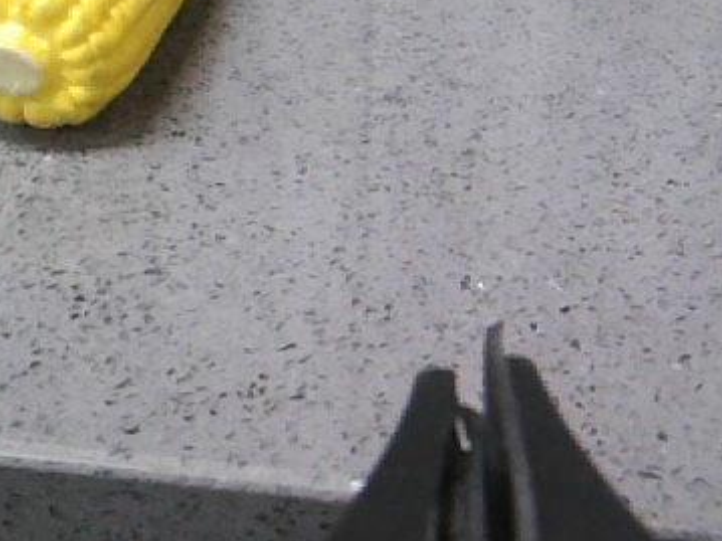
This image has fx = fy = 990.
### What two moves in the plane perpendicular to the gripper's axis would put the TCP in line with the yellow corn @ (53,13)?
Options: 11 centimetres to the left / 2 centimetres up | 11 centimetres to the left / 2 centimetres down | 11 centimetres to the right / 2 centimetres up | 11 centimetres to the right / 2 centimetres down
11 centimetres to the left / 2 centimetres up

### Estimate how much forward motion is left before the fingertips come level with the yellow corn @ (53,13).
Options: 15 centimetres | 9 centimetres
15 centimetres

